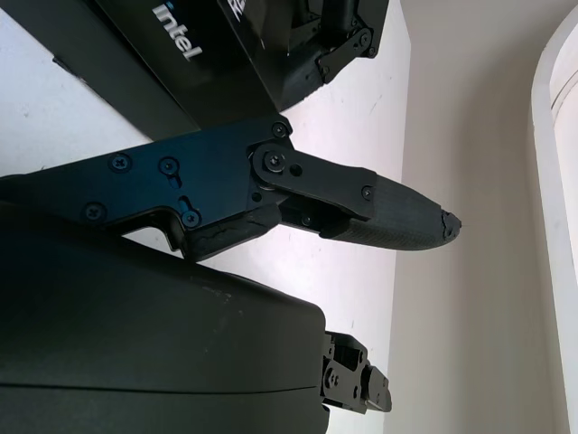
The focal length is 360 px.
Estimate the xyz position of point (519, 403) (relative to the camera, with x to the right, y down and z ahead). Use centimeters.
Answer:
(30.9, 25.8, 48.8)

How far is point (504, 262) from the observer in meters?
0.564

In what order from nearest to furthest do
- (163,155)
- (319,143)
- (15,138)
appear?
(163,155)
(15,138)
(319,143)

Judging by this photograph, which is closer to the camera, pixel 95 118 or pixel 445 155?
pixel 95 118

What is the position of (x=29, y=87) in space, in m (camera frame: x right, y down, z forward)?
(-0.112, -0.055, 0.147)

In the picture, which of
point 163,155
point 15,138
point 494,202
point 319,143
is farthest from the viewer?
point 494,202

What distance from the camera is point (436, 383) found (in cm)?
55.2

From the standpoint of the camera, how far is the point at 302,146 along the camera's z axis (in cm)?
36.4

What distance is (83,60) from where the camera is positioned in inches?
6.16

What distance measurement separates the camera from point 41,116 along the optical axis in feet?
0.496

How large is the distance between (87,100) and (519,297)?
59.7 centimetres

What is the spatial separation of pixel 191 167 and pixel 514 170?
2.221 ft

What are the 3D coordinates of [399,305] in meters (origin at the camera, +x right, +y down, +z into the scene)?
(0.180, 0.153, 0.622)

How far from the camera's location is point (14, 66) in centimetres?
14.3

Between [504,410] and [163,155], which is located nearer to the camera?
[163,155]

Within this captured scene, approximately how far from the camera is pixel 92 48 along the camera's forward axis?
150 mm

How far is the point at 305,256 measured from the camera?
372mm

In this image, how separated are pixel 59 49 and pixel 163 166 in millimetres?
124

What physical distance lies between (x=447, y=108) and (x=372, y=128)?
26.8 centimetres

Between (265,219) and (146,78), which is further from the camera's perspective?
(146,78)

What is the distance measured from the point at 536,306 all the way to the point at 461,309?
0.102 meters

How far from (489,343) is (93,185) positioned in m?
0.604

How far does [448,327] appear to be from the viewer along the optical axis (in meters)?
0.571
